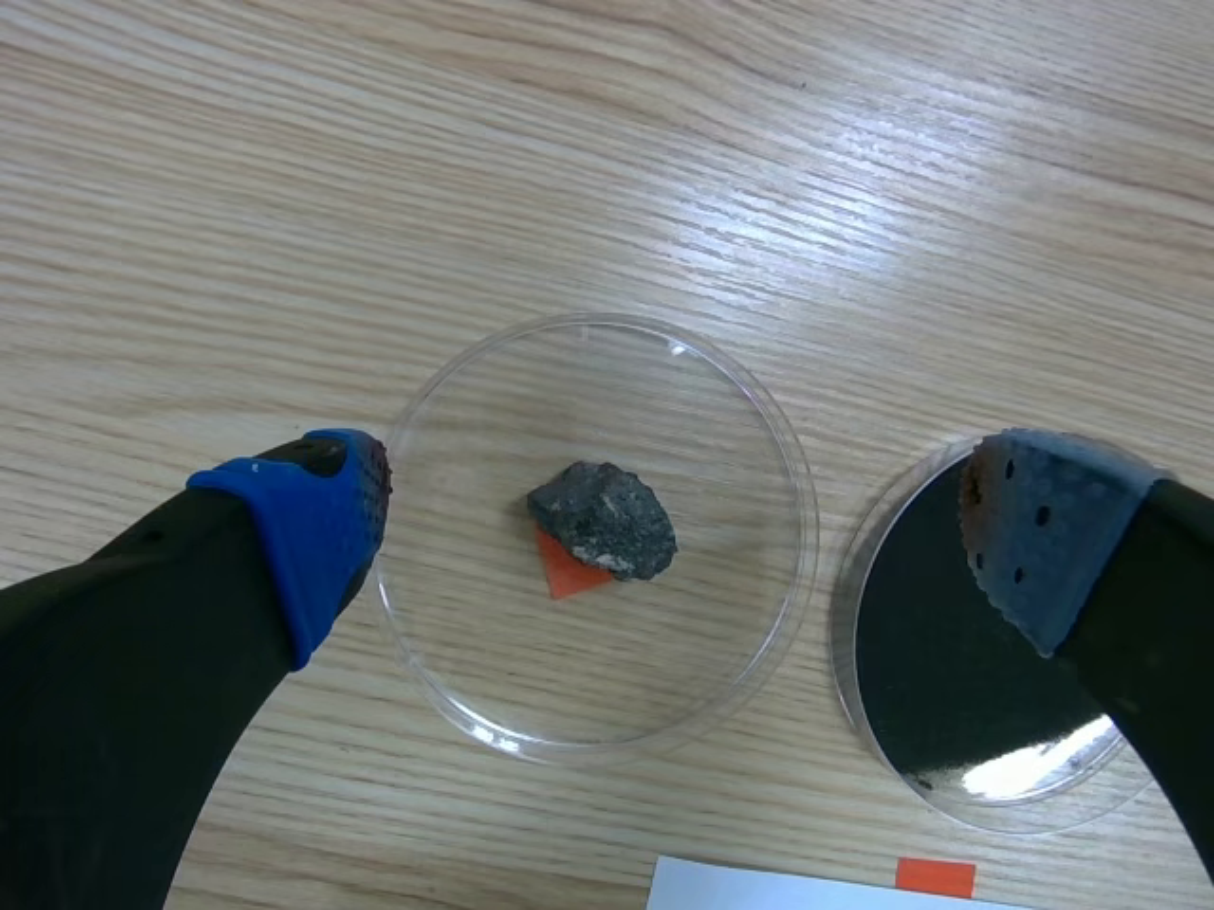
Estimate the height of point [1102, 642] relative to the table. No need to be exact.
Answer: It's 0.09m up.
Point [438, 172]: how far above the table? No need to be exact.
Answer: Its height is 0.00m.
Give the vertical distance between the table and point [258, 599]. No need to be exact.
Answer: It's 0.08m up.
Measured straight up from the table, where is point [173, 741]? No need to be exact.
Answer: It's 0.09m up.
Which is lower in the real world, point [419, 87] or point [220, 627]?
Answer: Point [419, 87] is lower.
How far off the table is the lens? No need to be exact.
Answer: It's 0.16m up.
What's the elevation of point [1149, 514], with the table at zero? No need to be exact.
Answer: Its height is 0.10m.
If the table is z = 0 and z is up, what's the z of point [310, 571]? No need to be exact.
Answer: It's 0.07m up.
